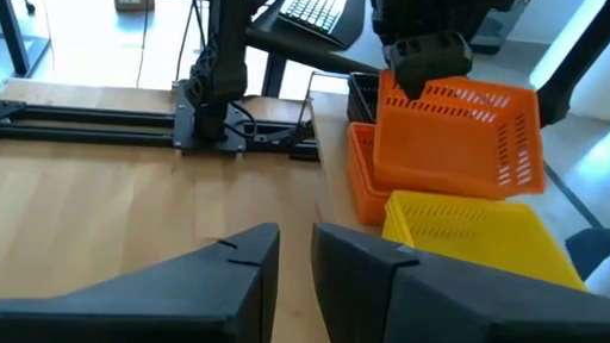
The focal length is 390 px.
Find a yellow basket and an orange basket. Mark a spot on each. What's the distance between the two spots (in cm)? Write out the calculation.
Yellow basket: pixel (489, 234), depth ≈ 41.8 cm
Orange basket: pixel (456, 138), depth ≈ 44.1 cm
Difference in the image plane ≈ 10.9 cm
Depth difference = 44.1 - 41.8 = 2.3 cm
Straight-line distance = √(difference in the image plane² + depth difference²) = √(10.9² + 2.3²) = 11.1 cm
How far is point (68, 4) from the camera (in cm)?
294.8
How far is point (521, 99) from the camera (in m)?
0.424
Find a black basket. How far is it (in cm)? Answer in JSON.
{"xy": [361, 81], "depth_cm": 56.6}
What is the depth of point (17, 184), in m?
0.597
